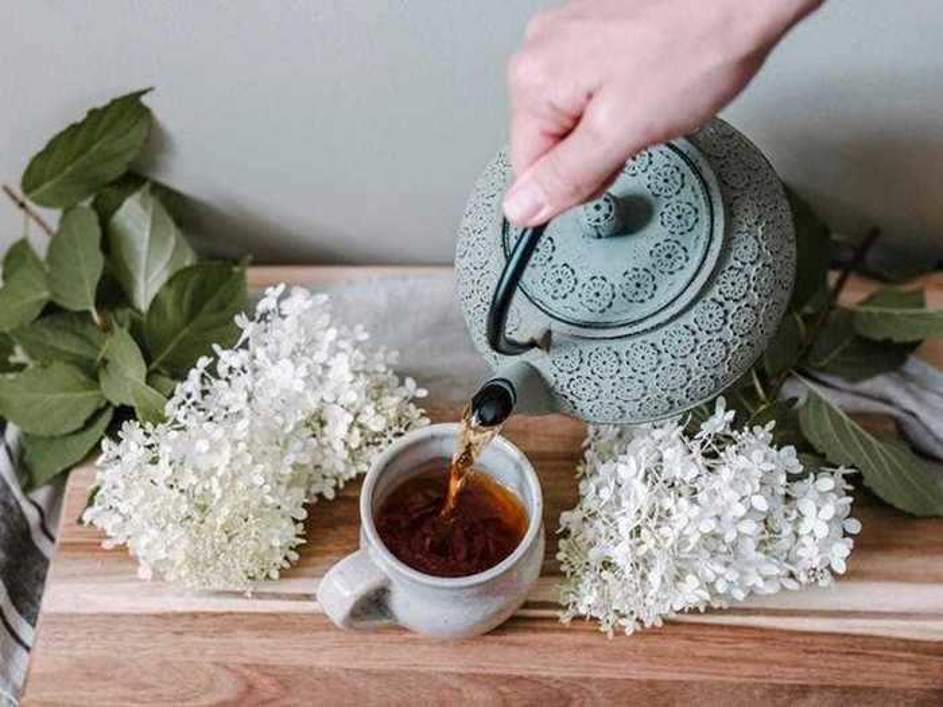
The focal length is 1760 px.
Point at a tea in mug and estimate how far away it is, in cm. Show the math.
Location: (453, 529)
Endpoints: (375, 520), (527, 524)
Size in pixels = sqrt((527 - 375)^2 + (524 - 520)^2) = 152 px
True size: about 7.2 cm
Depth = focal length * true size / size in pixels = 1760 * 7.2 / 152 = 83.4 cm
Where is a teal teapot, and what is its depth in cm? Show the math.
Location: (631, 283)
Endpoints: (480, 350), (790, 213)
Size in pixels = sqrt((790 - 480)^2 + (350 - 213)^2) = 339 px
True size: about 14.9 cm
Depth = focal length * true size / size in pixels = 1760 * 14.9 / 339 = 77.4 cm
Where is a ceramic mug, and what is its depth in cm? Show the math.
Location: (429, 594)
Endpoints: (342, 626), (528, 462)
Size in pixels = sqrt((528 - 342)^2 + (626 - 462)^2) = 248 px
True size: about 11.5 cm
Depth = focal length * true size / size in pixels = 1760 * 11.5 / 248 = 81.6 cm
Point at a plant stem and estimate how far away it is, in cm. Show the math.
Location: (827, 309)
Endpoints: (771, 399), (876, 229)
Size in pixels = sqrt((876 - 771)^2 + (399 - 229)^2) = 200 px
True size: about 11.2 cm
Depth = focal length * true size / size in pixels = 1760 * 11.2 / 200 = 98.6 cm
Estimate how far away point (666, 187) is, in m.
0.771
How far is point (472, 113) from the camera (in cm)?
94.0
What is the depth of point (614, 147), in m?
0.679
